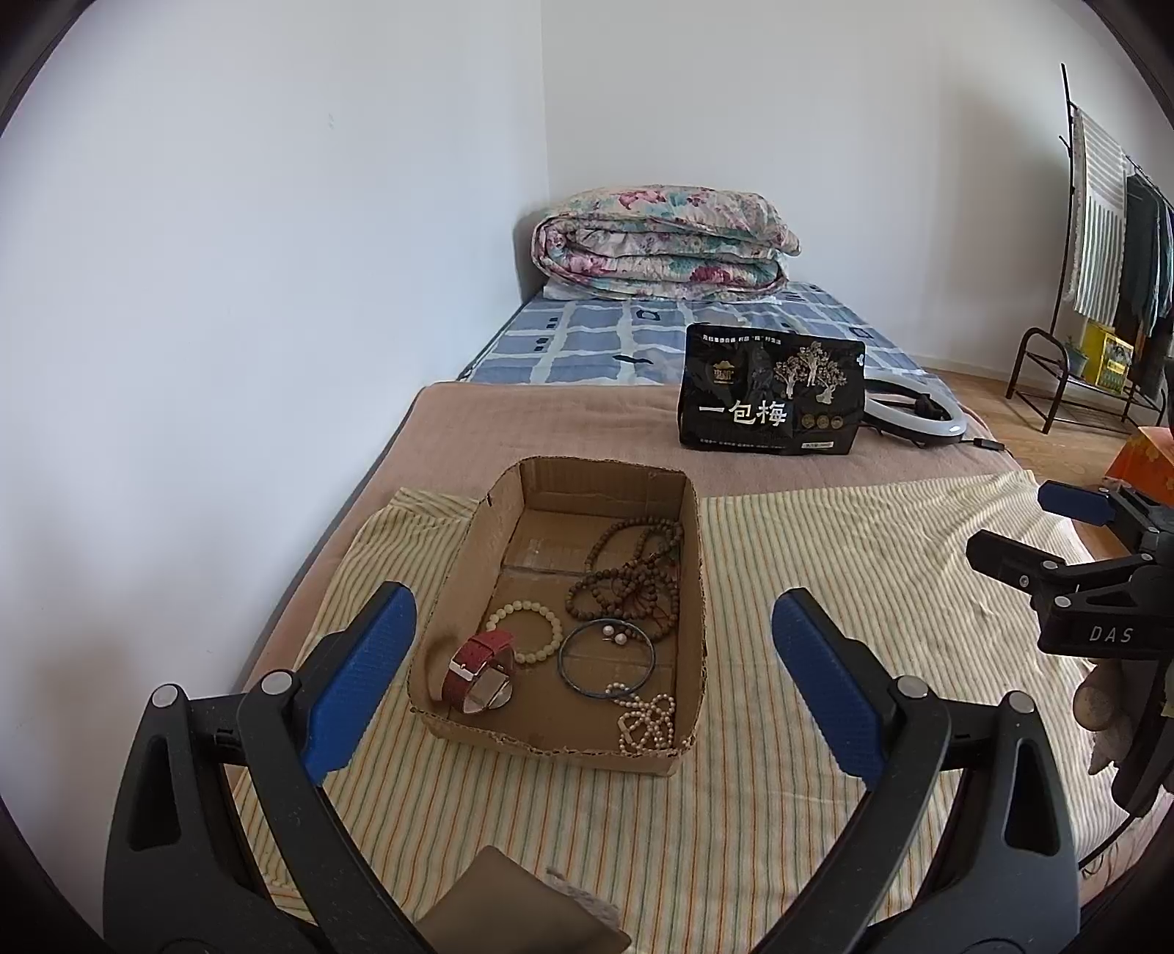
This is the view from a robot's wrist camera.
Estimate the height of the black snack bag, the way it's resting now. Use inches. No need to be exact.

Approximately 5 in

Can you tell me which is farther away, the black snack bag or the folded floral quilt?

The folded floral quilt

